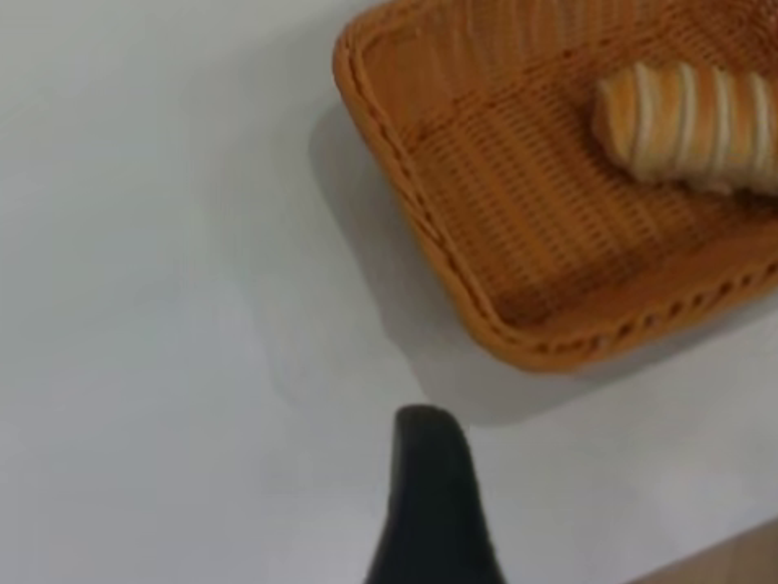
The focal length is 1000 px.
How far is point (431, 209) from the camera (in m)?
0.444
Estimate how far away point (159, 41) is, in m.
0.591
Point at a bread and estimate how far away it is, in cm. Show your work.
Pixel: (694, 128)
Opposite edges: (685, 182), (694, 66)
Apparent span = √((694 − 685)² + (182 − 66)²) = 116 px
Actual span ≈ 6.0 cm
Distance = focal length × actual span / apparent span = 1000 × 6.0 / 116 = 51.7 cm
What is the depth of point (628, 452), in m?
0.490
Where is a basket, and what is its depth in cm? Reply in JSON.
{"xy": [459, 157], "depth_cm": 54.4}
